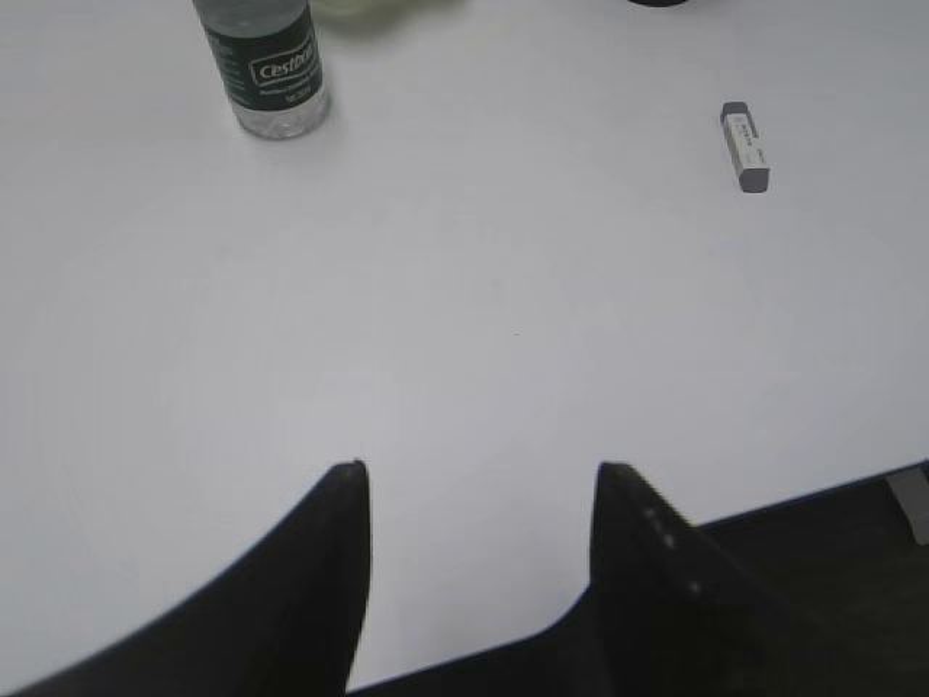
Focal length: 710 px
To point right at the grey-and-white eraser at 741,129, I need to shift 16.4 centimetres right and 2.5 centimetres up.
Measured from the camera, the grey-and-white eraser at 741,129 is 44.2 centimetres away.
